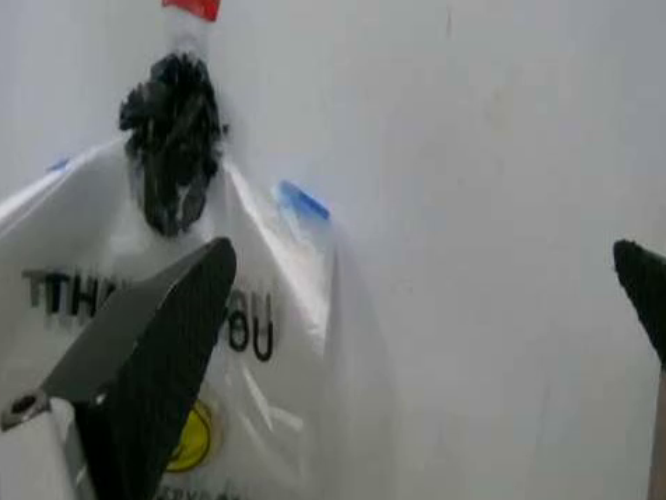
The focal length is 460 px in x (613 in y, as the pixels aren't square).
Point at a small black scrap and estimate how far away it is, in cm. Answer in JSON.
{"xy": [169, 115], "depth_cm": 41.6}
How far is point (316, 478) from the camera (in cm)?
39.3
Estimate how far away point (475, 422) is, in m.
0.47
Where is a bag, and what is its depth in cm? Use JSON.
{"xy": [73, 238], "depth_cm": 42.6}
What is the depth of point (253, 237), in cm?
41.8
